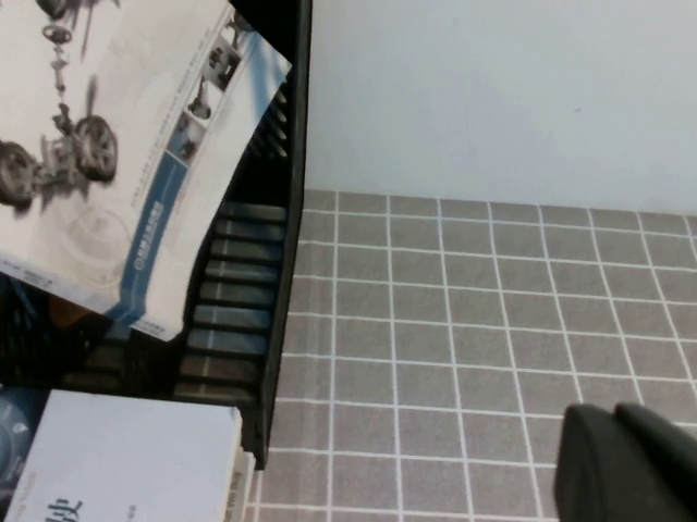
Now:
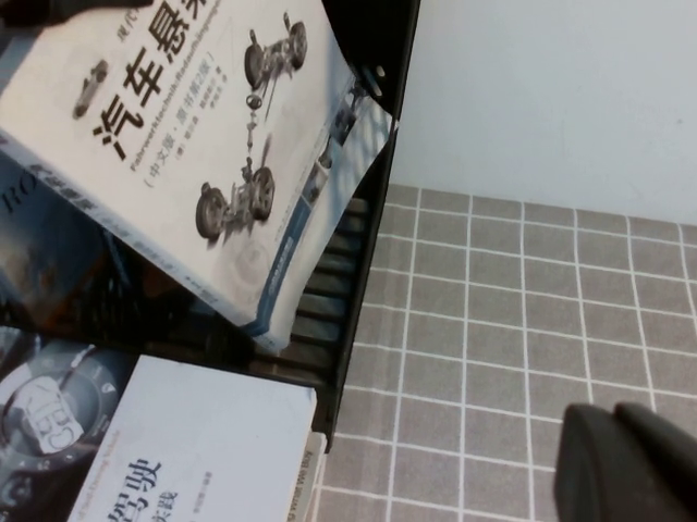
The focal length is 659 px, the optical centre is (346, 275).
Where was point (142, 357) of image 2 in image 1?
[53, 392]
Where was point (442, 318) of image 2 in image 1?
[369, 320]
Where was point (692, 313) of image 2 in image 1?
[607, 295]
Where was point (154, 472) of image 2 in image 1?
[75, 511]
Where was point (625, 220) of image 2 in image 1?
[537, 209]
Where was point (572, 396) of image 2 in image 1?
[499, 387]
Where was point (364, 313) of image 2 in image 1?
[290, 323]
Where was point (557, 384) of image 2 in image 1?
[484, 375]
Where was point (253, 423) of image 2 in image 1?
[177, 450]
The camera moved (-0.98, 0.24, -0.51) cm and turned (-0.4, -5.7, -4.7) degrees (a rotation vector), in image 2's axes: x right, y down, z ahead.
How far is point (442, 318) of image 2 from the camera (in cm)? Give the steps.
Same point in image 1: (369, 320)
Lens distortion: small
With the camera's turn undone = (369, 320) rotated by (0.4, 5.7, 4.7) degrees = (431, 320)
Shift in x = 431 - 442 = -11 px
Pixels from centre = 431 - 346 = 85 px
Depth = (focal length * move right - pixels from centre * move ahead) / shift = (659 * (-0.98) - 85 * (-0.51)) / (-11) = (-645.82 - (-43.35)) / (-11) = -602.47 / (-11) = 54.8 cm
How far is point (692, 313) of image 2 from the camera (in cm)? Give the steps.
Same point in image 1: (607, 295)
Lens distortion: small
With the camera's turn undone = (607, 295) rotated by (0.4, 5.7, 4.7) degrees = (684, 316)
Shift in x = 684 - 692 = -8 px, too small to triangulate
Depth: about 56.3 cm
